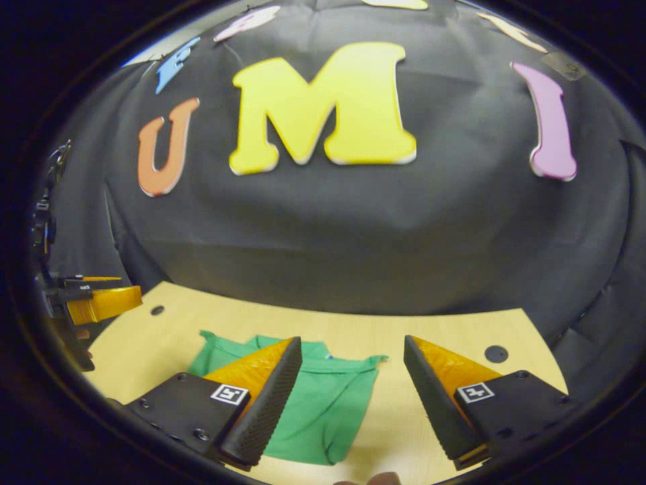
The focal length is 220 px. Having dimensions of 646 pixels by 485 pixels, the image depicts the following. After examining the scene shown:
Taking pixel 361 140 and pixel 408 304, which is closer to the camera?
pixel 361 140

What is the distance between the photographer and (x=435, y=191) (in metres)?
0.304

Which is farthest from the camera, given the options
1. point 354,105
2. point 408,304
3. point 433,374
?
point 408,304

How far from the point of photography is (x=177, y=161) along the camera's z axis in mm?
410

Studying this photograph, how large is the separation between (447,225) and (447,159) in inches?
5.08

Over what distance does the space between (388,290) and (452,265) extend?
14.1 centimetres

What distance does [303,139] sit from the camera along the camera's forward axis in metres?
0.327

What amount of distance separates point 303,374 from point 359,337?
141 millimetres

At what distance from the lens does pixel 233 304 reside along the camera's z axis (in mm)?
509

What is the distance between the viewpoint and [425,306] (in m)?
0.411

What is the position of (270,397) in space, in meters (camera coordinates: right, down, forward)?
(-0.026, 0.076, 0.069)

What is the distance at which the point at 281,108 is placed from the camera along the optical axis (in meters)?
0.312

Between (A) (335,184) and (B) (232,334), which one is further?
(B) (232,334)

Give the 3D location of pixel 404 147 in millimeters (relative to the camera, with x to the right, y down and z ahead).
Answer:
(123, -170, 291)

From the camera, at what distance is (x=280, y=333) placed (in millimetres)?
410

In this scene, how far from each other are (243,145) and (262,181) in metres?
0.093

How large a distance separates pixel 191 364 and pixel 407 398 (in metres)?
0.406

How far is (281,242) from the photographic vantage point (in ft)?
1.375

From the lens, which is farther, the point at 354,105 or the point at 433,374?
the point at 354,105

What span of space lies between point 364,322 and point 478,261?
10.81 inches

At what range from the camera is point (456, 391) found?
55 millimetres

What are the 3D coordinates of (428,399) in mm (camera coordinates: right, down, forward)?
(47, 86, 67)

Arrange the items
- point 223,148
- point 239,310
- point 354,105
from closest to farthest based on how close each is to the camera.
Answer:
point 354,105 < point 223,148 < point 239,310
